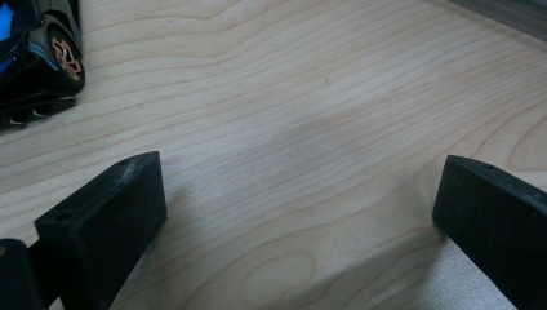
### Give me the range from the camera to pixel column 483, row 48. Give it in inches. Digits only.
5.1

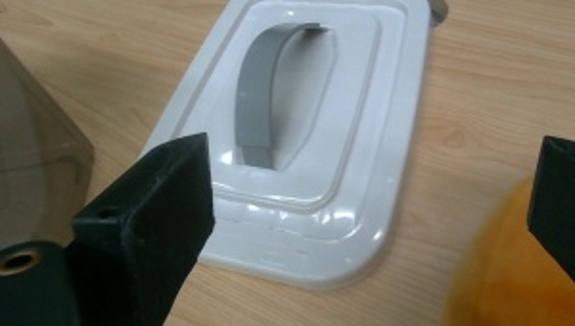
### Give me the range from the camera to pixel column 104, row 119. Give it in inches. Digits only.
12.8

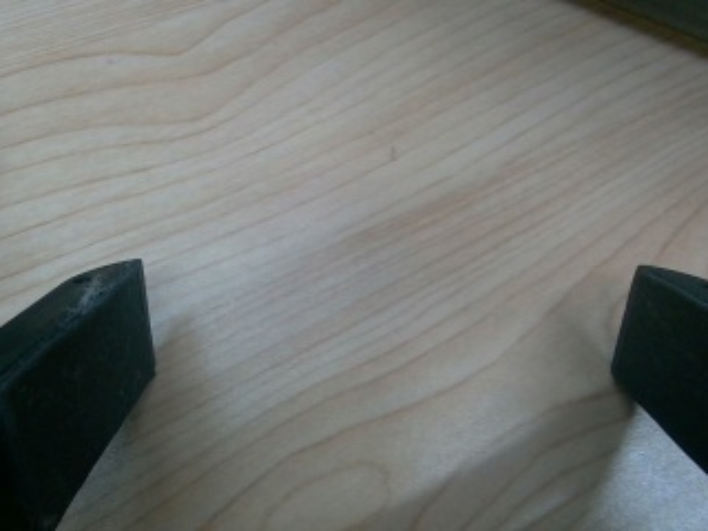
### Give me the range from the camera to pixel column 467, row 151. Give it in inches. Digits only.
4.7

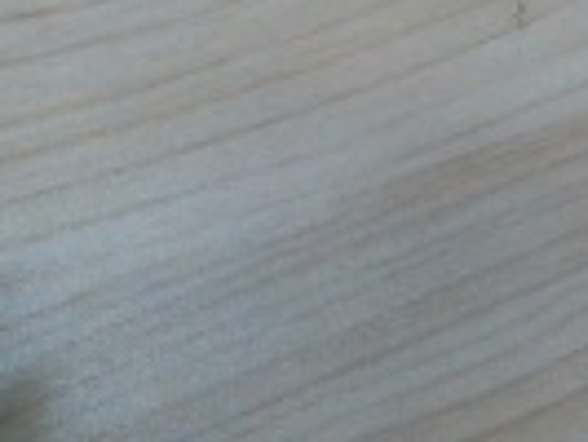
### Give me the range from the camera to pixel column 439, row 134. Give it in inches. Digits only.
4.4

